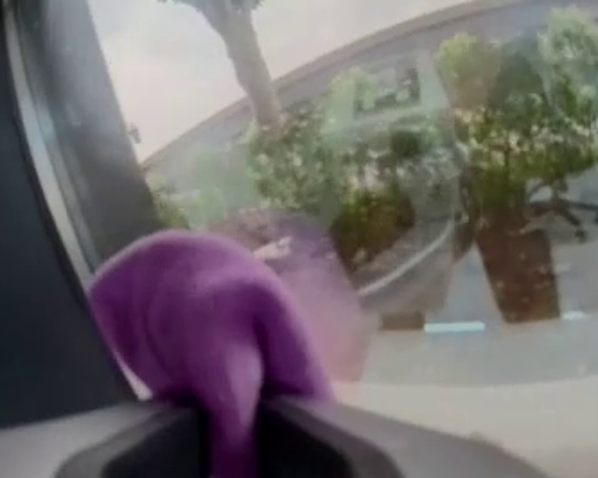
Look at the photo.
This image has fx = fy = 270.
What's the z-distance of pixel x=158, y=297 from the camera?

approximately 88 millimetres

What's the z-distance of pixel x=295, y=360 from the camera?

approximately 95 millimetres

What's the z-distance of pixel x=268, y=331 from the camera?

approximately 94 millimetres

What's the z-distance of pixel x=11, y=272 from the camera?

approximately 123 millimetres

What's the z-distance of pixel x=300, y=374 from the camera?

approximately 95 millimetres

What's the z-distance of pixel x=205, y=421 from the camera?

approximately 82 millimetres

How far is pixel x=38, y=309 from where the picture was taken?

approximately 138 millimetres

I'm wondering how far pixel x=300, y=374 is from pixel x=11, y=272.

approximately 208 millimetres

